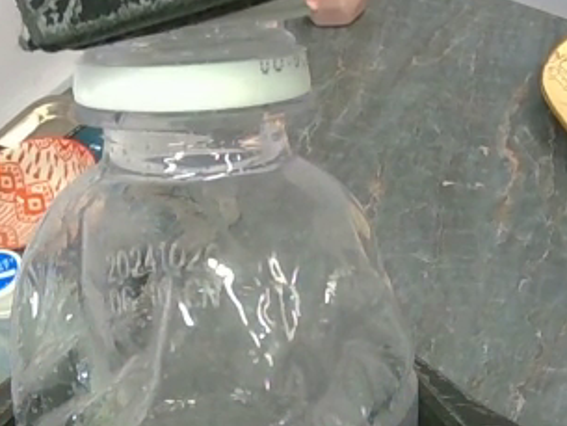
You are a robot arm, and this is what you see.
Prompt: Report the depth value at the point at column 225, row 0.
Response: About 8 cm.

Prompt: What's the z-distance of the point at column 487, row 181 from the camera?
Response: About 60 cm.

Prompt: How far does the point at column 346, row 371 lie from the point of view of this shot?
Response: About 9 cm.

